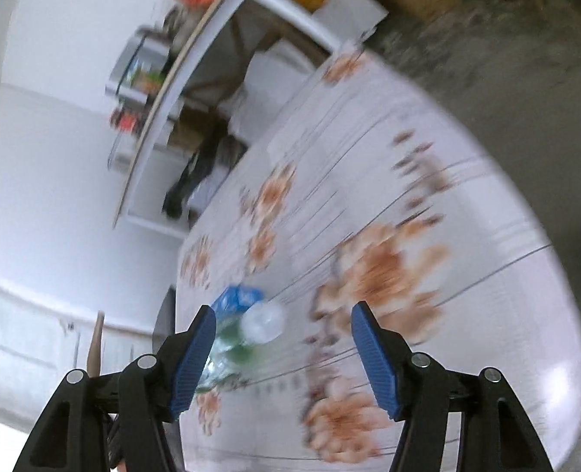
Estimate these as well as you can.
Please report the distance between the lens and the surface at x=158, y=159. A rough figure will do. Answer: 62 inches
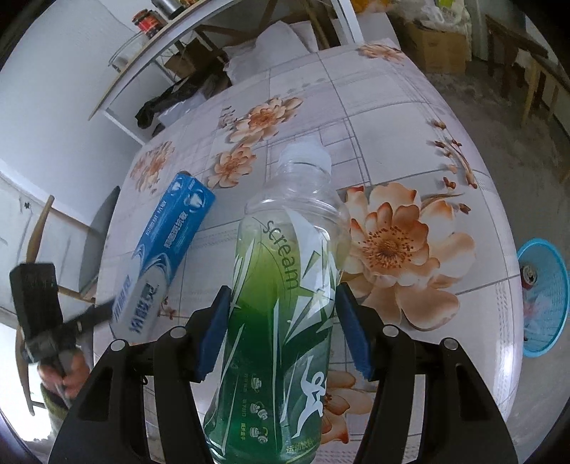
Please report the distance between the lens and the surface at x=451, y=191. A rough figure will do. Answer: 5 inches
